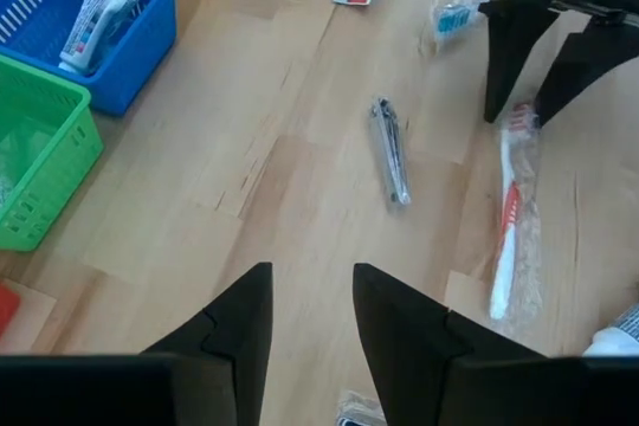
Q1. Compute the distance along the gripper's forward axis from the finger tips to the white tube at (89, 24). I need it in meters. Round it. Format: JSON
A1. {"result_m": 0.21}

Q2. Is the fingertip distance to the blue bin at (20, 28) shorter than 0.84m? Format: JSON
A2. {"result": true}

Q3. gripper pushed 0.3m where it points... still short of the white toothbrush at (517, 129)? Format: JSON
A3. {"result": false}

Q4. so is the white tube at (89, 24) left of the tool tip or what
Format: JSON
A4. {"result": true}

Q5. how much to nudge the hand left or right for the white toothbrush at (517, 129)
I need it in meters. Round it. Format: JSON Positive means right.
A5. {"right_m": 0.17}

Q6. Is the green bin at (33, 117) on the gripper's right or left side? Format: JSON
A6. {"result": "left"}

